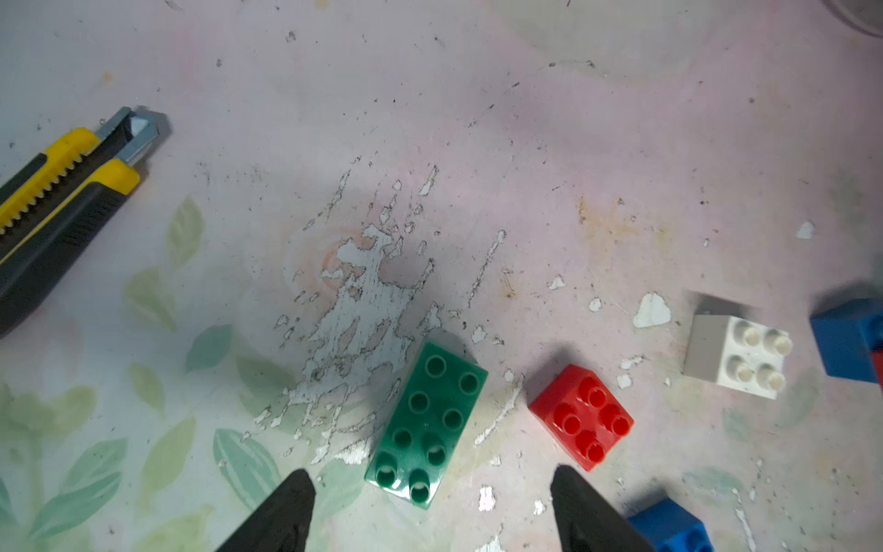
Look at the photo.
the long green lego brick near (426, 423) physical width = 3 centimeters
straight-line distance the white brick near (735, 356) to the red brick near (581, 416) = 8 centimeters
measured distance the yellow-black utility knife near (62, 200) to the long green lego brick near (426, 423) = 18 centimeters
